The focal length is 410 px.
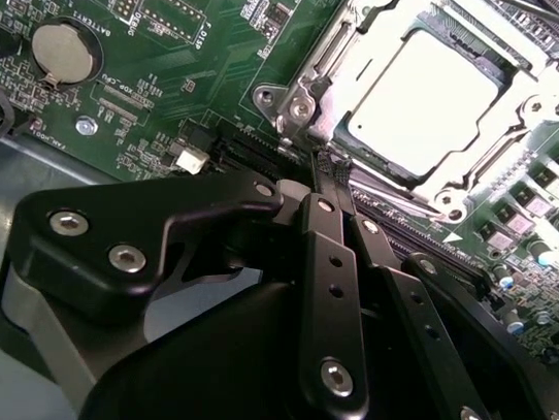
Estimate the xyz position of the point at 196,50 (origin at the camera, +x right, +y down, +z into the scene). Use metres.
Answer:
(-0.029, -0.055, 0.140)

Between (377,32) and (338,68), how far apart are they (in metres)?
0.02

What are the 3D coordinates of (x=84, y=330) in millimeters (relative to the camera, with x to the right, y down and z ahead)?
(-33, 20, 70)

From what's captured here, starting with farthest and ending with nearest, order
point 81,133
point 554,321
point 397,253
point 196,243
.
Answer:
1. point 554,321
2. point 397,253
3. point 81,133
4. point 196,243

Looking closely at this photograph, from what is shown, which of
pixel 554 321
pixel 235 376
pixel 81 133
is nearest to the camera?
pixel 235 376

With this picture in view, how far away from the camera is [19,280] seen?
0.07 m

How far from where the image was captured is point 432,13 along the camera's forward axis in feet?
0.42

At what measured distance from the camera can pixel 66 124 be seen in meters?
0.16

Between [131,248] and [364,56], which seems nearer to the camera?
[131,248]

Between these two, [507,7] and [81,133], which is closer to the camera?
[507,7]

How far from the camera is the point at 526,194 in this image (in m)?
0.16

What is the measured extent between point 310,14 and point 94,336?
114 mm

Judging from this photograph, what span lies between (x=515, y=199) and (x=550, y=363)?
0.11m

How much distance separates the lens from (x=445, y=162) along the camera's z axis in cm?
15.3

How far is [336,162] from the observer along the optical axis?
0.502 ft

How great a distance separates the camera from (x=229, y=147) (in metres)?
0.15

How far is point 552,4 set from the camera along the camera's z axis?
0.412 feet

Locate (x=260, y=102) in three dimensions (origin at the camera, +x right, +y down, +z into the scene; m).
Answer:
(-0.007, -0.039, 0.149)

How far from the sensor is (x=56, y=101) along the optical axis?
152 millimetres

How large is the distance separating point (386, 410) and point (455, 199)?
111mm

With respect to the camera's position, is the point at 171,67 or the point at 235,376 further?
the point at 171,67

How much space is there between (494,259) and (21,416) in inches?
10.34

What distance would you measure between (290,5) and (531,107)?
3.61 inches
